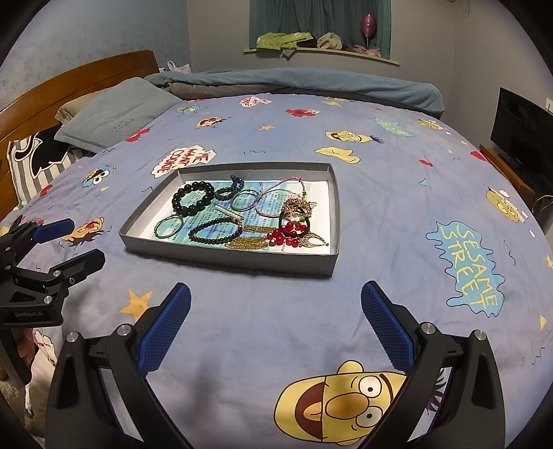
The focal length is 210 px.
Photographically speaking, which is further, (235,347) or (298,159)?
(298,159)

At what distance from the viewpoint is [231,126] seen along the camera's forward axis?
0.621 m

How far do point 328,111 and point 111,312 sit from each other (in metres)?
0.871

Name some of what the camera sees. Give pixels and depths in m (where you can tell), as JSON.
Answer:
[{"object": "small-bead black bracelet", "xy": [215, 230]}, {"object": "chunky black bead bracelet", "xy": [193, 200]}, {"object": "wooden headboard", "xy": [69, 86]}, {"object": "shallow grey tray", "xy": [228, 258], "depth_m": 0.220}]

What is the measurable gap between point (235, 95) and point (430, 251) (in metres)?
1.179

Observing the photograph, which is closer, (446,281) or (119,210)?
(446,281)

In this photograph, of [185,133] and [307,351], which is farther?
[185,133]

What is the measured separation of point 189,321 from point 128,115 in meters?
1.009

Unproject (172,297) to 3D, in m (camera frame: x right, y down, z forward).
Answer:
(-0.046, 0.032, 0.085)

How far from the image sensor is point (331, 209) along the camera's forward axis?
11.12 inches

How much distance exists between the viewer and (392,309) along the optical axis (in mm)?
74

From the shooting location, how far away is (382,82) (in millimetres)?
840

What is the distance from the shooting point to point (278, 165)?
0.346 m

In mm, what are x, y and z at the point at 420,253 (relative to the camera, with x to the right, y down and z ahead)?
(186, 34, 222)

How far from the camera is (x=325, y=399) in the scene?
127 mm

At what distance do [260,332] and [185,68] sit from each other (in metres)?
2.250

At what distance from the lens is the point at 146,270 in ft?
0.771

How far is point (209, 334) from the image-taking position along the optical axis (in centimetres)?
17.8
